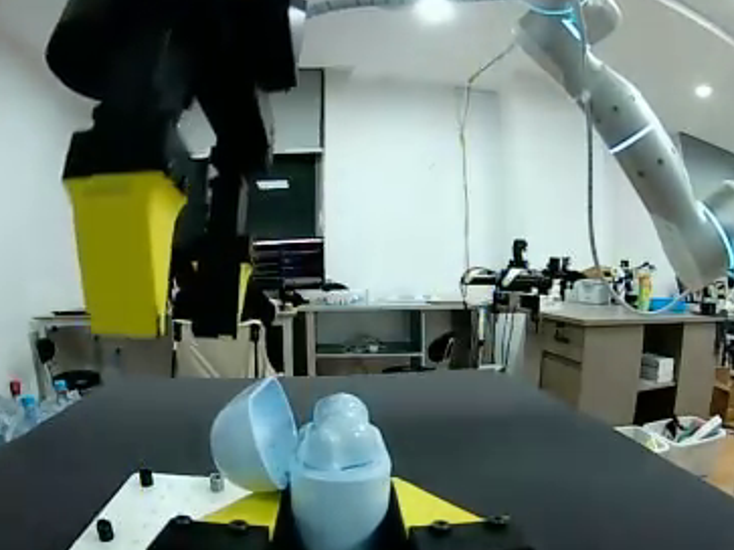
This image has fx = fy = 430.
Q1. What depth would a depth sensor at the camera report for the case at <336, 480>?
A: 0.08 m
B: 0.13 m
C: 0.21 m
A1. A

Q2. How far is the spot at <512, 156> from where the picture was taken?
A: 2.93 m
B: 0.64 m
C: 1.36 m
A2. A

Q3. How much more depth does the spot at <403, 213> have than the spot at <457, 437>?
A: 2.54 m
B: 4.97 m
A3. A

Q4. What is the true 3D distance from the spot at <106, 316> to the case at <336, 480>?
A: 0.12 m
B: 0.07 m
C: 0.04 m
A4. B

Q5. distance camera the spot at <106, 316>
A: 0.06 m
B: 0.09 m
A5. B

Q6. How far from the spot at <512, 156> is the spot at <207, 486>?
A: 3.08 m
B: 4.91 m
A6. A

Q7. How far is the spot at <290, 197> beyond the spot at <31, 185> as seen from the camera?
A: 2.10 m
B: 1.01 m
A7. B

